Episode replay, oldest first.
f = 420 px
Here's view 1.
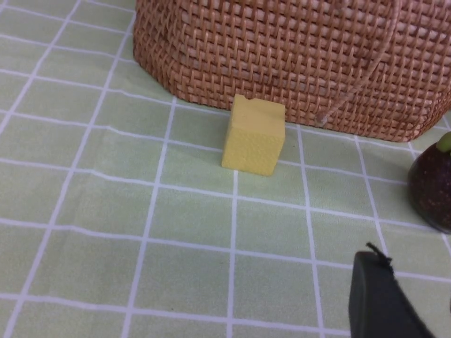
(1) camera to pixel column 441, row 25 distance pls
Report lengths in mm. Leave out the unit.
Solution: 258
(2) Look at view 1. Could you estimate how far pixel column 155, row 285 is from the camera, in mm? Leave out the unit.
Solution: 222
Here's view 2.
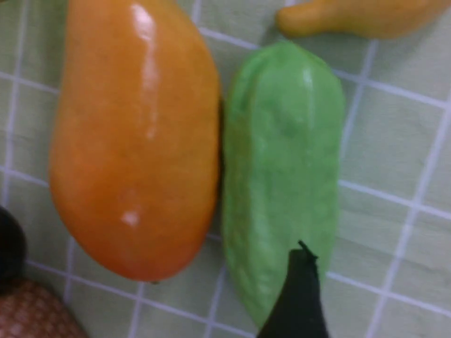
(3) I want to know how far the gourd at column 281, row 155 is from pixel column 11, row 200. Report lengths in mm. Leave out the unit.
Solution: 159
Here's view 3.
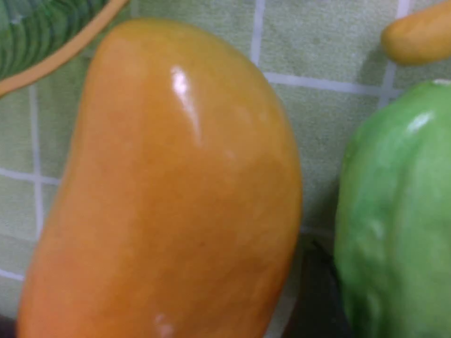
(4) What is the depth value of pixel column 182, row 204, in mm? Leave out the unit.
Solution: 98
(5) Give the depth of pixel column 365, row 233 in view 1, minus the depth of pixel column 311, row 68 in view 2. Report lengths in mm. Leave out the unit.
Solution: 118
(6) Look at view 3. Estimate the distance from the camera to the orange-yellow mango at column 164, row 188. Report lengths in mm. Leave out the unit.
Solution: 97
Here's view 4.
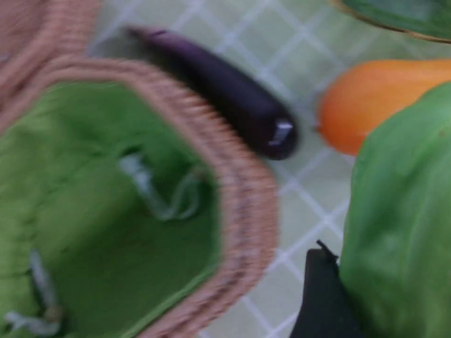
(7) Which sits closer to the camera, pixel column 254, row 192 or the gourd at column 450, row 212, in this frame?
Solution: gourd at column 450, row 212
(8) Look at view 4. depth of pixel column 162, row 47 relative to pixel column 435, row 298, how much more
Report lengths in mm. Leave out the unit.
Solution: 275
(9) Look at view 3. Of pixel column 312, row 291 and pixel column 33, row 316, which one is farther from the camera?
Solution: pixel column 33, row 316
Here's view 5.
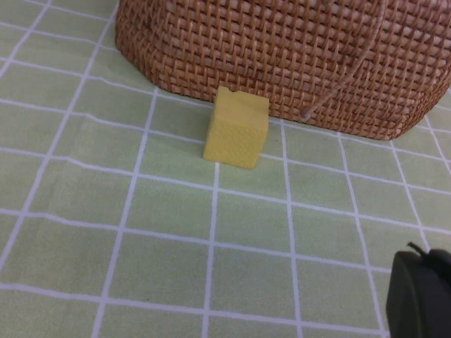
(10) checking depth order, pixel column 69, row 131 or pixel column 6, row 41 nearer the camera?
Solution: pixel column 69, row 131
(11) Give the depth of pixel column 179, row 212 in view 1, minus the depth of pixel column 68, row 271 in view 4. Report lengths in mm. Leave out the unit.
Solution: -105
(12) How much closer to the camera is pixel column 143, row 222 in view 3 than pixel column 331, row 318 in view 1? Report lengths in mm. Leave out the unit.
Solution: 129
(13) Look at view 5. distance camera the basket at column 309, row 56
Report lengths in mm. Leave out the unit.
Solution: 281
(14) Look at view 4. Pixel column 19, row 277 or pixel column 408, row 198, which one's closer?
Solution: pixel column 408, row 198
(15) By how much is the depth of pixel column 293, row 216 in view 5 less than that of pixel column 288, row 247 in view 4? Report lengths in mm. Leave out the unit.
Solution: 64
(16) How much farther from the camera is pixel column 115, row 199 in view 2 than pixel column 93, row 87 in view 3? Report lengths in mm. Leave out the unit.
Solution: 65
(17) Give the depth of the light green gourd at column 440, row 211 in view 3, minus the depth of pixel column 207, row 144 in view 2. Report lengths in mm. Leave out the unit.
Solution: -94
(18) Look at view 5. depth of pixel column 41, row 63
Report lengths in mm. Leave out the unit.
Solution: 310
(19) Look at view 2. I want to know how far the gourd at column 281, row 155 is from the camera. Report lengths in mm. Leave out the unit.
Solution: 164
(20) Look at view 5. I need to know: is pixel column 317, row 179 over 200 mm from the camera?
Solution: yes
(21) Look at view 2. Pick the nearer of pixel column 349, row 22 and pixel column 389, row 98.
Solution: pixel column 349, row 22
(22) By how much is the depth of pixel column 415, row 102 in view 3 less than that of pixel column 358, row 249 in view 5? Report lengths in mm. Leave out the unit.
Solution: 180
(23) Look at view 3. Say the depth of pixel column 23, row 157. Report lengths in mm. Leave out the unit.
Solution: 172
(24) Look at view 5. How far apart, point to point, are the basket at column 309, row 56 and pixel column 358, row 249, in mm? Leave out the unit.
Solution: 131
